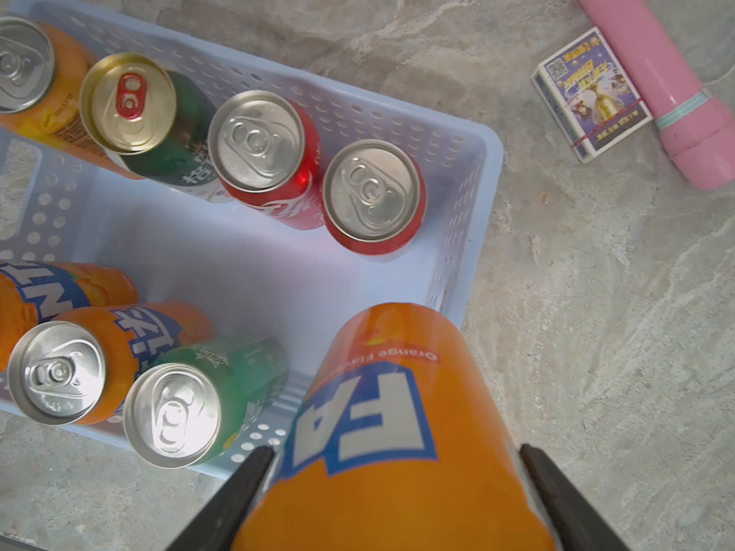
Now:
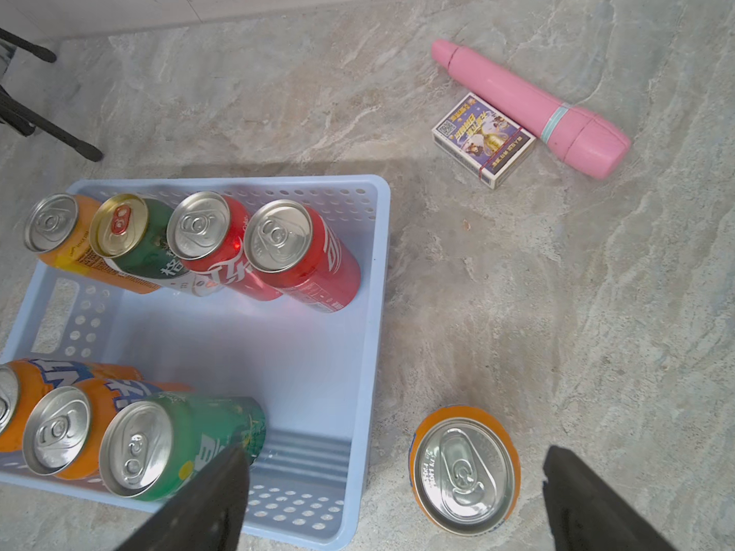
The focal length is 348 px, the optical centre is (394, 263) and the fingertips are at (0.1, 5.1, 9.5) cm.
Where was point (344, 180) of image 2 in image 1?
[446, 121]
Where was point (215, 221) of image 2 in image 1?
[283, 144]
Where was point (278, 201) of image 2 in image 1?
[373, 139]
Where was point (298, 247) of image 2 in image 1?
[394, 212]
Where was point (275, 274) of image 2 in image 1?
[361, 242]
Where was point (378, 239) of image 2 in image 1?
[478, 215]
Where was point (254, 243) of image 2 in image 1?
[337, 191]
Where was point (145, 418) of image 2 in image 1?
[181, 381]
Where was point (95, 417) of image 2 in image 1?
[111, 368]
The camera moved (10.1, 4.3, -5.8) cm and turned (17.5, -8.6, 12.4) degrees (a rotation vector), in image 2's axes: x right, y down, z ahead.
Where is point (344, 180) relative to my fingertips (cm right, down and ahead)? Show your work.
In image 1: (446, 121)
Lens distortion: small
Without the rotation = (446, 121) rotated by (-17.5, 8.6, -12.4) degrees = (475, 219)
Shift in x = 475 - 344 = 131 px
Pixels from centre = 475 - 394 = 81 px
Depth = (focal length × move right - pixels from centre × move ahead) / shift = (348 × 10.1 - 81 × (-5.8)) / 131 = (3514.8 - (-469.8)) / 131 = 3984.6 / 131 = 30.4 cm
Right of the camera ≈ -4.5 cm
Down from the camera ≈ -6.8 cm
From the fingertips = (right, down, depth) - fingertips = (-4.5, -6.8, 30.4) - (0.1, 5.1, 9.5) = (-4.6, -11.9, 20.9) cm
If I closed now, would that point be between the fingertips? no
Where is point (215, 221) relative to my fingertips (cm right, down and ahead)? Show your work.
In image 1: (283, 144)
Lens distortion: small
Without the rotation = (283, 144) rotated by (-17.5, 8.6, -12.4) degrees = (332, 275)
Shift in x = 332 - 215 = 117 px
Pixels from centre = 332 - 394 = -62 px
Depth = (focal length × move right - pixels from centre × move ahead) / shift = (348 × 10.1 - (-62) × (-5.8)) / 117 = (3514.8 - 359.6) / 117 = 3155.2 / 117 = 27.0 cm
Right of the camera ≈ -14.0 cm
Down from the camera ≈ -3.1 cm
From the fingertips = (right, down, depth) - fingertips = (-14.0, -3.1, 27.0) - (0.1, 5.1, 9.5) = (-14.1, -8.2, 17.5) cm
If I closed now, would that point be between the fingertips? no
